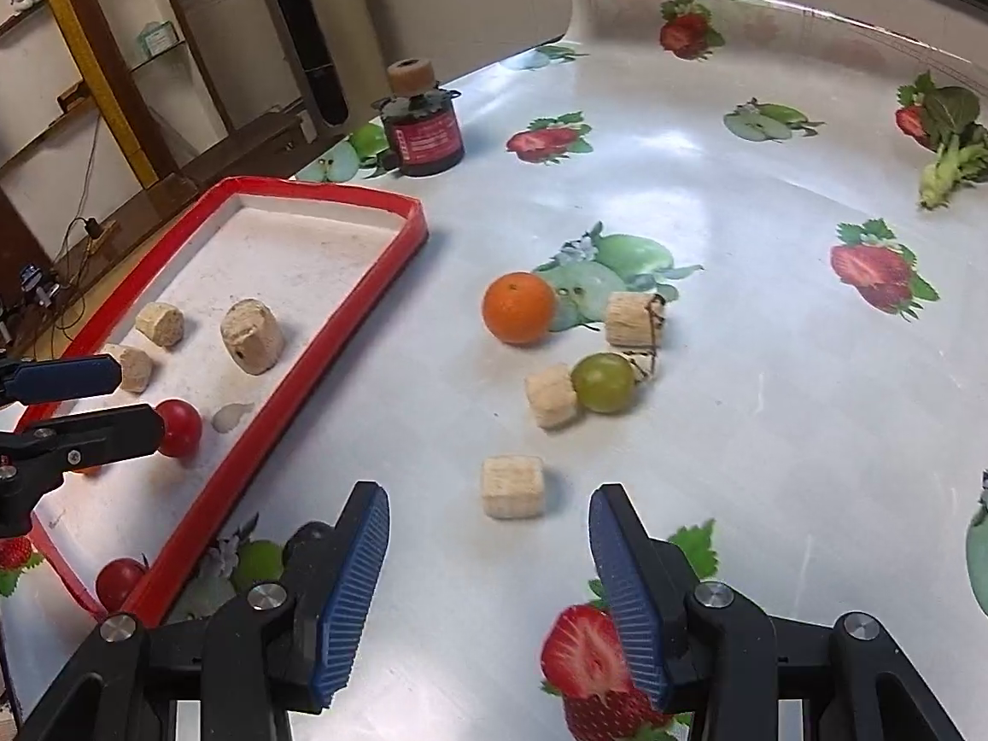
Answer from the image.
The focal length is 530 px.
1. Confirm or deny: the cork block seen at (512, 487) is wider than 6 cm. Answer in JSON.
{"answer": false}
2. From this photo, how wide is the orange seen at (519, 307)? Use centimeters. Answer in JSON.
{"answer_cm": 3.7}
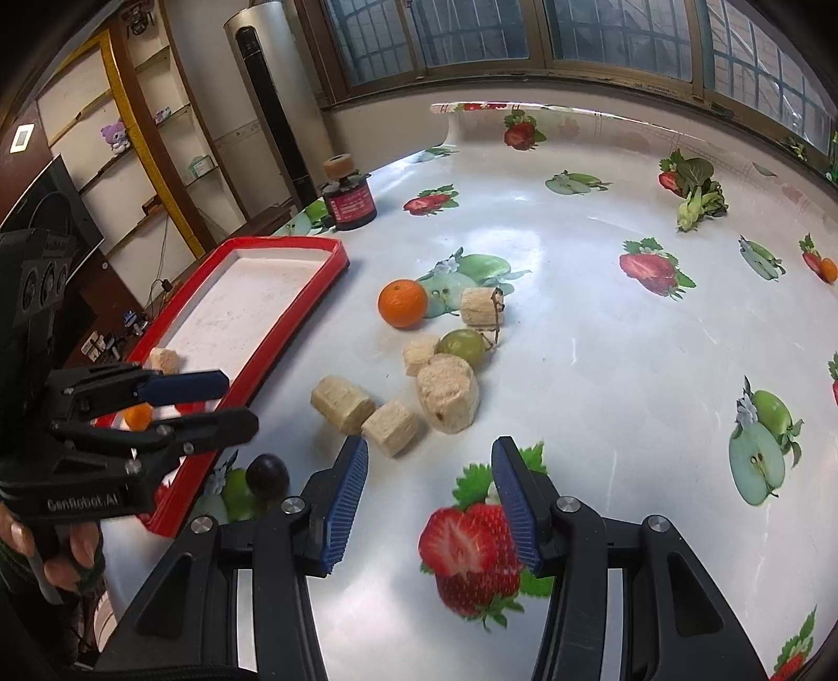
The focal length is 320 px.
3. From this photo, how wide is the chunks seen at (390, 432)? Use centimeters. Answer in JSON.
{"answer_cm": 2.5}
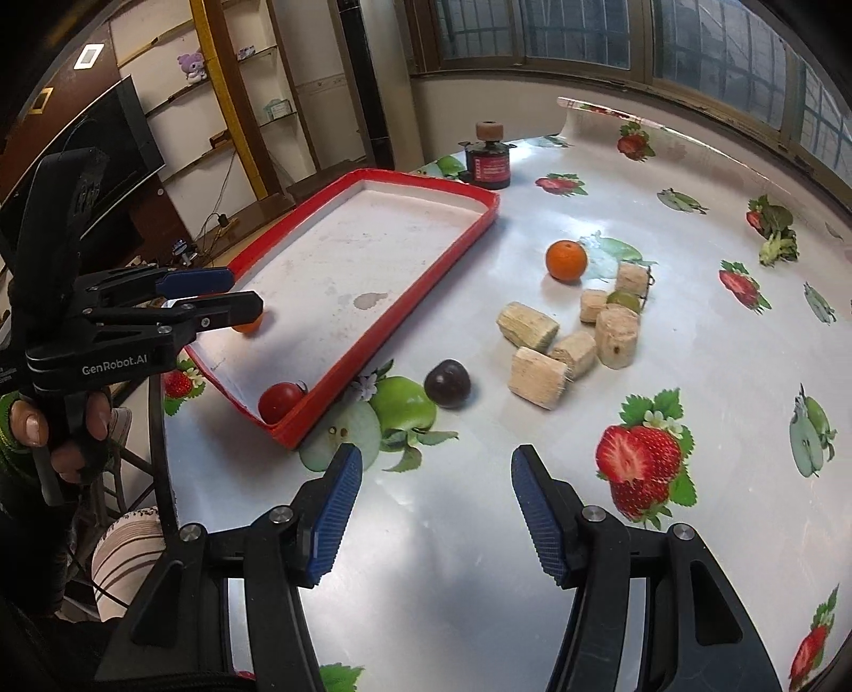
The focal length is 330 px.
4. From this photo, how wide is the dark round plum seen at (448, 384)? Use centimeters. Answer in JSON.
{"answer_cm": 2.7}
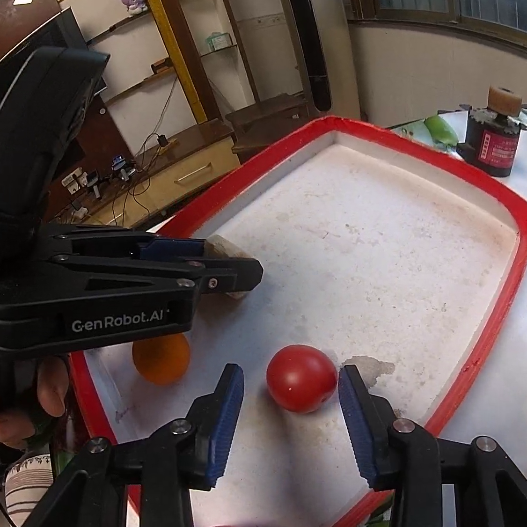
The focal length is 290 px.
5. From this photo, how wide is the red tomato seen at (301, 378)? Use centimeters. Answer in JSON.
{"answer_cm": 3.2}
